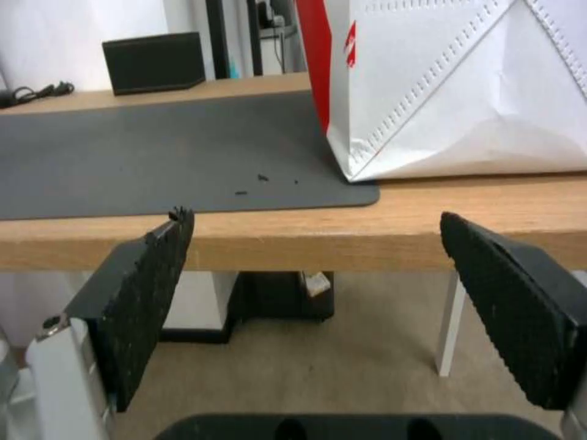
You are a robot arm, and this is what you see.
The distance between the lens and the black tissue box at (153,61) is 719 mm.
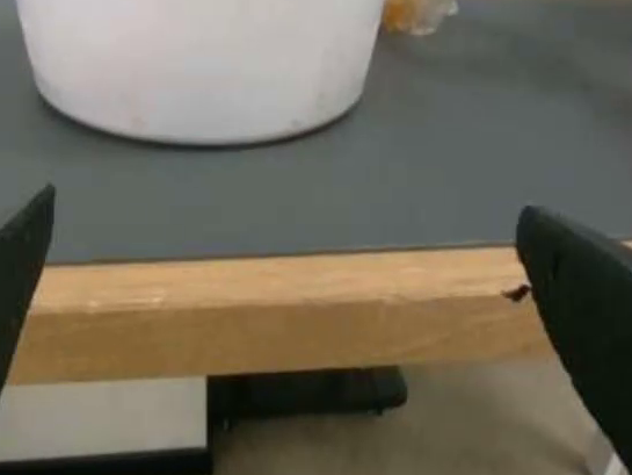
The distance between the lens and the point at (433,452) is 1267 mm.
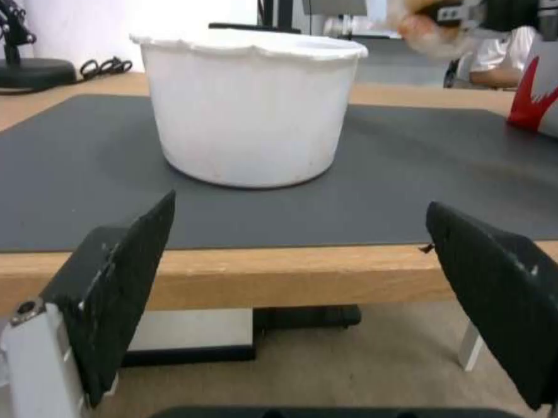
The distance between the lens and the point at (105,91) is 576 mm.
